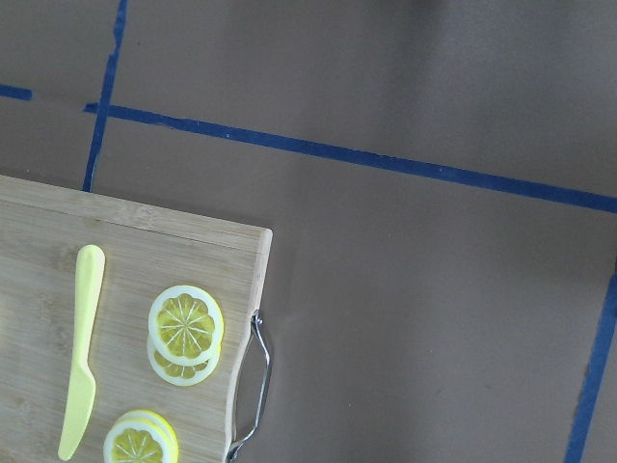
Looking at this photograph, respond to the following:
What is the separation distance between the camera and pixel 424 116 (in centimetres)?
31.5

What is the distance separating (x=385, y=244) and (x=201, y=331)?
148 mm

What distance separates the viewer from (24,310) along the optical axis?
0.366m

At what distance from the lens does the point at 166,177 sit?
0.356 metres

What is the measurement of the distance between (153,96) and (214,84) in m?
0.053

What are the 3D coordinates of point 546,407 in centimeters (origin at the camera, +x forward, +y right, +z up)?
(30.0, 16.0, -12.0)

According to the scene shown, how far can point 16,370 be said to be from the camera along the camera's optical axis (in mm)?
366

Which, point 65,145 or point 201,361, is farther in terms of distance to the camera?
point 65,145

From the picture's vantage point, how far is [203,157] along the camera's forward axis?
349mm

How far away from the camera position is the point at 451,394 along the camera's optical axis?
0.312 m

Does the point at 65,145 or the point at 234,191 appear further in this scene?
the point at 65,145

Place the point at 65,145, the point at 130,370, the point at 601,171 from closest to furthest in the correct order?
the point at 601,171
the point at 130,370
the point at 65,145

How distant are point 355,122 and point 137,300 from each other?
0.213m

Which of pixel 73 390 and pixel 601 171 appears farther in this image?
pixel 73 390

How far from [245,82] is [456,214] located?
18.6 centimetres

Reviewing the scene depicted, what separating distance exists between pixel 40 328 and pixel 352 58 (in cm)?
32.6

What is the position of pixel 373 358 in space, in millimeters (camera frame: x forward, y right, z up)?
(323, 46, -93)

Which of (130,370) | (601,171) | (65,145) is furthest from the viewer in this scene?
(65,145)

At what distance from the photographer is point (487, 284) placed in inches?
12.10

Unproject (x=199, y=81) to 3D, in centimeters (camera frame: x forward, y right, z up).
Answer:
(35.0, -8.7, 11.7)

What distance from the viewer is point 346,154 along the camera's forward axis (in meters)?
0.327

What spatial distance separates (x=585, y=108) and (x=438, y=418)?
0.233 meters

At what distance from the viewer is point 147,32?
14.14 inches
